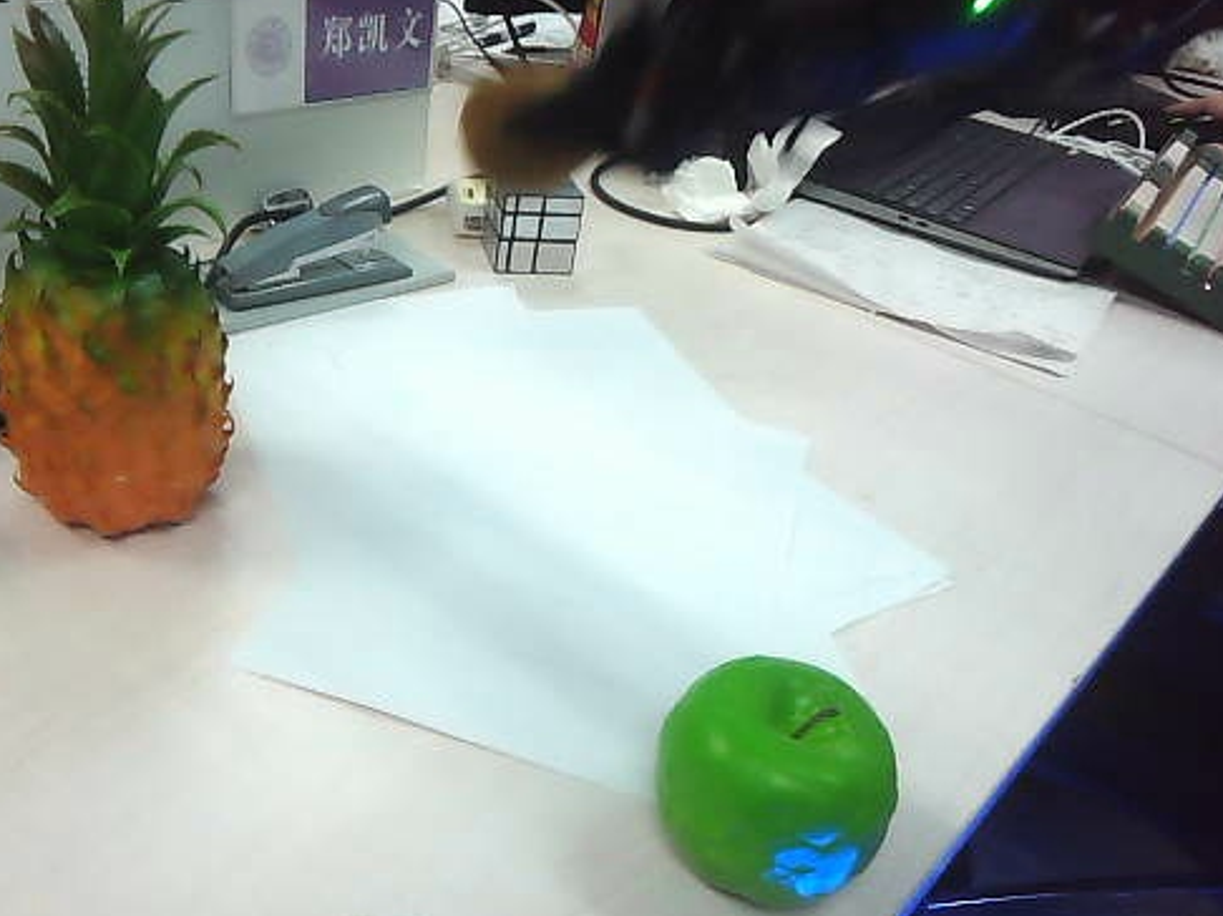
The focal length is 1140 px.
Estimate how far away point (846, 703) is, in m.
0.385
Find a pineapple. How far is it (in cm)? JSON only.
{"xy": [111, 383], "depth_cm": 46.8}
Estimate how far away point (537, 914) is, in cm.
38.3
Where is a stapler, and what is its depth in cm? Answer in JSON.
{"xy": [308, 257], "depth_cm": 72.9}
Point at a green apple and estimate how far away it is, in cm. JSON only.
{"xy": [778, 768], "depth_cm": 36.0}
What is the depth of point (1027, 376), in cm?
76.5
